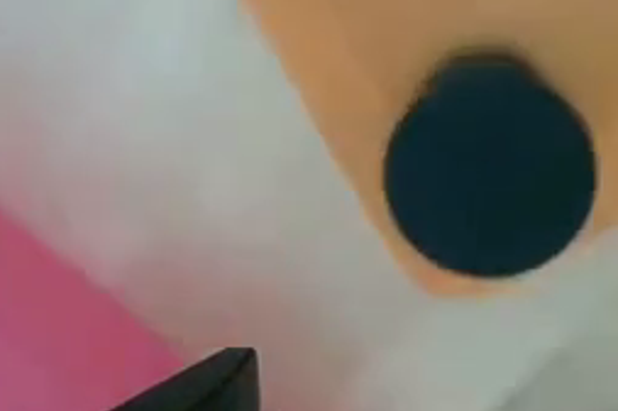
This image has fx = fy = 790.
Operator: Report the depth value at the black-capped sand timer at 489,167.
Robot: It's roughly 17.0 cm from the lens.
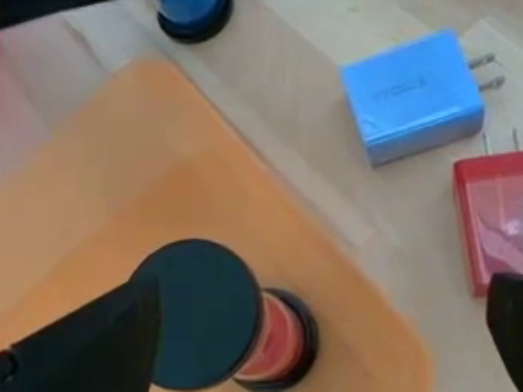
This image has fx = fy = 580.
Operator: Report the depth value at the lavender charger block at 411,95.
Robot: It's roughly 26.2 cm from the lens.
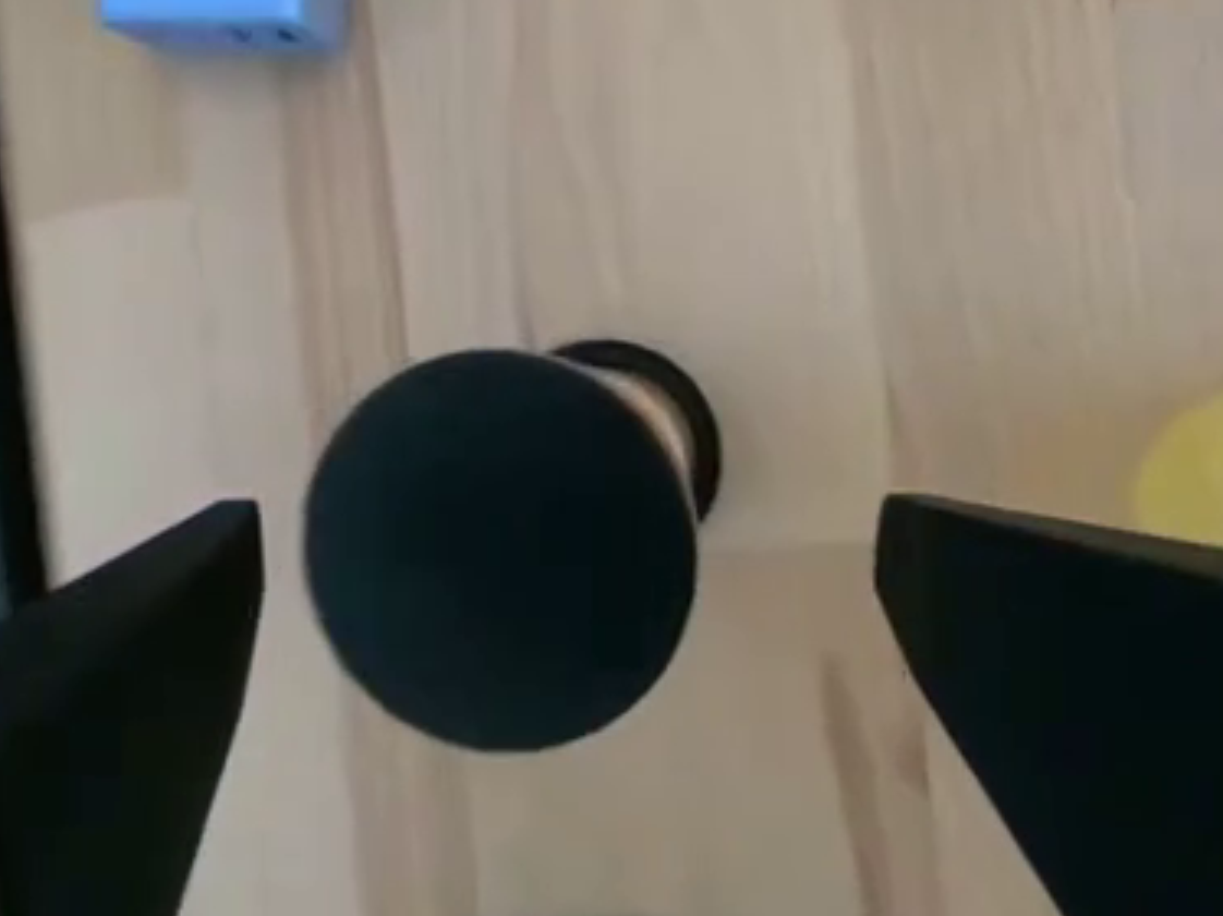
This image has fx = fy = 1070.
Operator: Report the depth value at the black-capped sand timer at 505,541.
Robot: It's roughly 10.7 cm from the lens.
